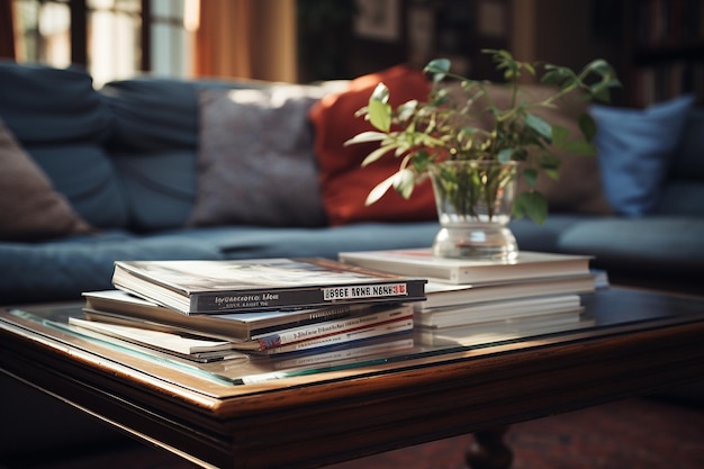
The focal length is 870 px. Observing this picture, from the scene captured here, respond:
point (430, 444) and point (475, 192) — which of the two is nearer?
point (475, 192)

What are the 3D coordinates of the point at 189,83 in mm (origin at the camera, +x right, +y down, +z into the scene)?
(-486, -451, 2602)

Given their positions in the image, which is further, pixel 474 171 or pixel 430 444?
pixel 430 444

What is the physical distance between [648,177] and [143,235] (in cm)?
168

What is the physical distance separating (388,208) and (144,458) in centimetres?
110

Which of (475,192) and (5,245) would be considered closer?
(475,192)

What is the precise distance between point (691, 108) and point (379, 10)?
2176 millimetres

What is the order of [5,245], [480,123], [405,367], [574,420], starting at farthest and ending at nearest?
[480,123] → [574,420] → [5,245] → [405,367]

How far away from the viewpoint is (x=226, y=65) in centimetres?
417

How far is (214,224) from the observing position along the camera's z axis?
2.41 meters

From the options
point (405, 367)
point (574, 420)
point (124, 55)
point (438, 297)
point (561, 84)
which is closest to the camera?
point (405, 367)

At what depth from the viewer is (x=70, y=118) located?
7.54 feet

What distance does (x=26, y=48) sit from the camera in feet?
12.1

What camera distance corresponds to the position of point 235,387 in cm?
70

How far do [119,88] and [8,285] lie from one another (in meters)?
1.06

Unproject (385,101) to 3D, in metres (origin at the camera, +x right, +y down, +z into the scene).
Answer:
(0.04, -0.18, 1.16)

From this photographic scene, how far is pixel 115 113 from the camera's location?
243 cm

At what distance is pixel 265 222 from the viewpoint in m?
2.45

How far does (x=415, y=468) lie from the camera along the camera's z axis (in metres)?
1.70

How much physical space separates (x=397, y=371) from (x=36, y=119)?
5.70ft

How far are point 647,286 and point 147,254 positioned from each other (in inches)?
51.4

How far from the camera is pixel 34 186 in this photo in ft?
6.81

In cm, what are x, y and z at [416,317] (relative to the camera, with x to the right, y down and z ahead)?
(8, 10, 102)
